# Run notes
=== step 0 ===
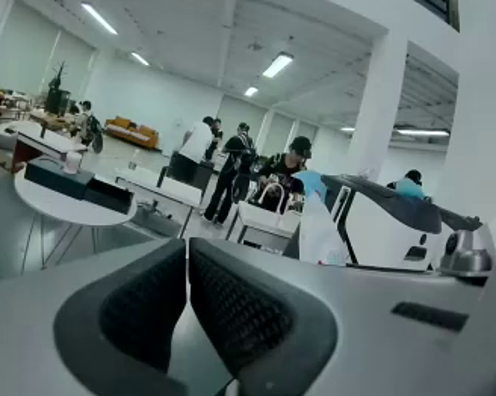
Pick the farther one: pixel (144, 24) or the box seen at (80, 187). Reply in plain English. That would be pixel (144, 24).
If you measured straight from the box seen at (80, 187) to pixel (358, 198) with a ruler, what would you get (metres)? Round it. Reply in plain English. My estimate is 1.3 m.
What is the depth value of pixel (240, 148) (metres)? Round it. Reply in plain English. 3.3 m from the camera.
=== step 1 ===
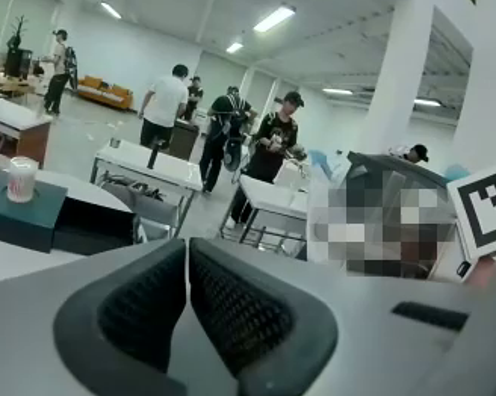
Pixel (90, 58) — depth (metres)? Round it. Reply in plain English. Its depth is about 3.8 m.
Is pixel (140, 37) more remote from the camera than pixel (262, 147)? Yes.
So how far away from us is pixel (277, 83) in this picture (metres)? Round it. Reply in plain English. Estimated at 5.0 m.
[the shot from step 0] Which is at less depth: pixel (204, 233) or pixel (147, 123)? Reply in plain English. Pixel (204, 233) is closest.
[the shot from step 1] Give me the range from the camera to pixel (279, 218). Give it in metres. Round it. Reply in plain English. Depth: 1.8 m.
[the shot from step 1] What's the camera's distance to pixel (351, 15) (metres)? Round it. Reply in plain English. 2.5 m.
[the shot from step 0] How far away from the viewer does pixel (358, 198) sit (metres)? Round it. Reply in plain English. Estimated at 1.2 m.
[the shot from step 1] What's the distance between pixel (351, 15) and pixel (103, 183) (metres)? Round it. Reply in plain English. Roughly 3.6 m in a straight line.
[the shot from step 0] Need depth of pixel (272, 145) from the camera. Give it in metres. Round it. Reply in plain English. 5.8 m, roughly.
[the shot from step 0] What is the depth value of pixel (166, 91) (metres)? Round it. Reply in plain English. Estimated at 4.9 m.
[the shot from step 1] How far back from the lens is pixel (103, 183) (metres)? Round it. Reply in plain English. It's about 1.6 m away.
